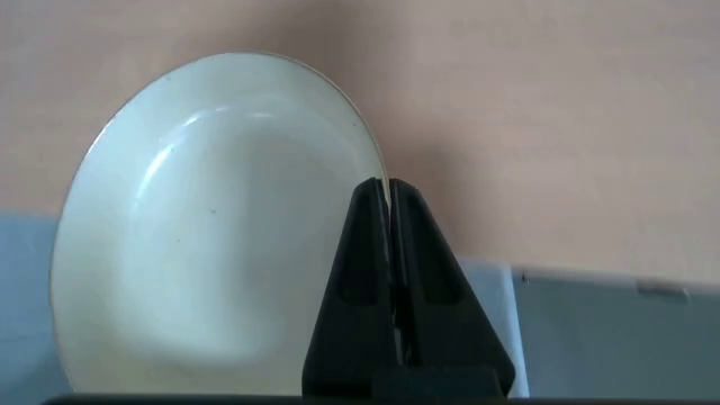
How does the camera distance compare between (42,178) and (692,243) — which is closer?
(692,243)

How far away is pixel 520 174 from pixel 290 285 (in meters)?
0.11

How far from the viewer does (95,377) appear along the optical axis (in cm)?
15.1

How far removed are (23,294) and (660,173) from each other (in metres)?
0.83

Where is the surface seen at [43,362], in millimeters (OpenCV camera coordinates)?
(-556, 287, 644)

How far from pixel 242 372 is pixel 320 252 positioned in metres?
0.06

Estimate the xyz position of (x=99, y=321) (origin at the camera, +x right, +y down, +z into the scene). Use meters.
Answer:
(-0.117, 0.054, 0.165)

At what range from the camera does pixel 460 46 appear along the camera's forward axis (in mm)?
173

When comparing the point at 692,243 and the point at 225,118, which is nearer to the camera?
the point at 692,243

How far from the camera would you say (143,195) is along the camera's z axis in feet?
0.60

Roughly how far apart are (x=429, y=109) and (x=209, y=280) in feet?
0.42

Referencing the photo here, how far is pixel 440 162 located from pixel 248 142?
0.298ft

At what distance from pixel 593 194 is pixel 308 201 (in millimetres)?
117

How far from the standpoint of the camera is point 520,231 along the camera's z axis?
147 mm

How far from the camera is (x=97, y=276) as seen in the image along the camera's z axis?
0.17m

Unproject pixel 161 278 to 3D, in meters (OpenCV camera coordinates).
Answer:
(-0.094, 0.037, 0.175)

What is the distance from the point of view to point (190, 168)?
18.2 centimetres

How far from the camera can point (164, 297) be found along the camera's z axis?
0.17m

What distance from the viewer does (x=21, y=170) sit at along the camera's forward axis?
8.36 inches

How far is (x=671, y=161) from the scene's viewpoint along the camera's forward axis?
14.2cm
